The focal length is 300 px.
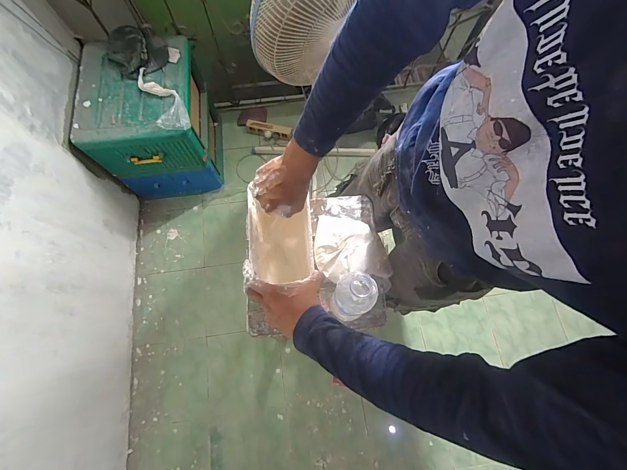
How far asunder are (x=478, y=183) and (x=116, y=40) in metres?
1.355

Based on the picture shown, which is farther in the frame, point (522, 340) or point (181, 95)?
point (522, 340)

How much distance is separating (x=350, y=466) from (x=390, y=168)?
3.819 feet

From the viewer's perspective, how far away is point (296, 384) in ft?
4.047

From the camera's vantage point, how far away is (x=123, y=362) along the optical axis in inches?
46.97

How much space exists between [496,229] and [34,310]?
1.107 metres

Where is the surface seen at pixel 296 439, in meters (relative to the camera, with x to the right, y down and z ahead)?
(-0.067, 0.786, 1.157)

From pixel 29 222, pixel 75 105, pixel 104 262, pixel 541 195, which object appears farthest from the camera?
pixel 104 262

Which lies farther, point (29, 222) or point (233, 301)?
point (233, 301)

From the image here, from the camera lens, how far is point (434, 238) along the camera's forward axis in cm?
41.4

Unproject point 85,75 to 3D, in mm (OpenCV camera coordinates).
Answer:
(-813, -567, 1070)

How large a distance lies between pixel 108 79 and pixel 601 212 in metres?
1.377

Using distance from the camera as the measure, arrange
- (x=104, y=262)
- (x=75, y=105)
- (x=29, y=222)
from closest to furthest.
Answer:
(x=29, y=222)
(x=75, y=105)
(x=104, y=262)

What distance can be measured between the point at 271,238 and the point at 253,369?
824 millimetres

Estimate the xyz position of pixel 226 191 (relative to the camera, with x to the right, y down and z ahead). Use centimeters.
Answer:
(-42.6, -21.1, 147.1)

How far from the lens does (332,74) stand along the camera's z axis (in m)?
0.386

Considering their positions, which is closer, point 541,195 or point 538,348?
point 541,195

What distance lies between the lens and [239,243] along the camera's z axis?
1.393m

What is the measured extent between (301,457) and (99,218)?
1179 mm

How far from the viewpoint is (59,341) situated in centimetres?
91.5

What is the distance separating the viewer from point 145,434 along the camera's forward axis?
1149mm

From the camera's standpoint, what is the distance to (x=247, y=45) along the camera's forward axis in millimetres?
1267

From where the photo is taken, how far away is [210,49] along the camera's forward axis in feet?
4.052
